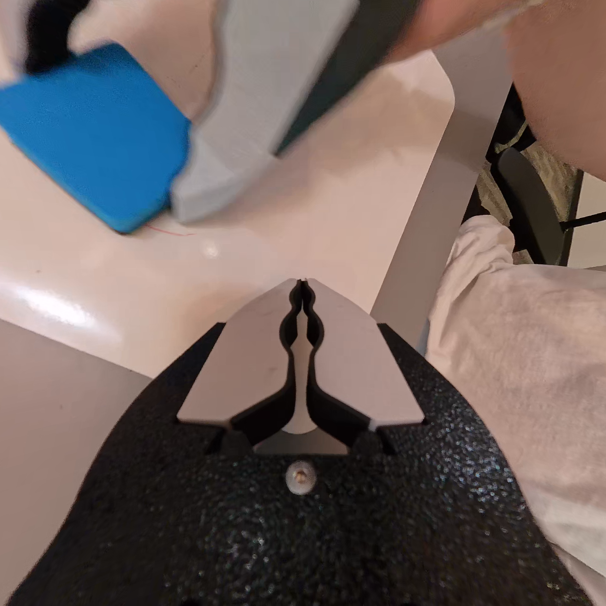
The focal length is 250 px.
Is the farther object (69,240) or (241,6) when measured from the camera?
(69,240)

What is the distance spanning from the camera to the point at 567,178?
2.62m

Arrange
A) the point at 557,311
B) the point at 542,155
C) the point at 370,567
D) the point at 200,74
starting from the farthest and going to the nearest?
the point at 542,155
the point at 557,311
the point at 200,74
the point at 370,567

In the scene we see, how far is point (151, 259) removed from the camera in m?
0.11

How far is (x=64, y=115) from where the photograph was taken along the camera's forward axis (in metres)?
0.08

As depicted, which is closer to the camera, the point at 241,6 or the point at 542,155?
the point at 241,6

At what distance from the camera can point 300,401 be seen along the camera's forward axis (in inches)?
5.70

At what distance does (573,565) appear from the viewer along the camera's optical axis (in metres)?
0.19

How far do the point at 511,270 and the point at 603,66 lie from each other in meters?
0.23

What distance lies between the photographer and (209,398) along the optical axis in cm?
6.8

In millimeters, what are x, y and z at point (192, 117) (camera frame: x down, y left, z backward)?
(-90, 54, -123)

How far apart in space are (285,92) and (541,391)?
303 mm

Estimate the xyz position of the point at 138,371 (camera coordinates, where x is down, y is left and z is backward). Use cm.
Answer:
(2.9, 7.0, -10.8)

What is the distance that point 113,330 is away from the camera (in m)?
0.10

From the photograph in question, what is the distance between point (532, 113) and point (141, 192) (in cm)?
27.1

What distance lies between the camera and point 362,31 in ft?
0.20

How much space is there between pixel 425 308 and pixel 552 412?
146 millimetres
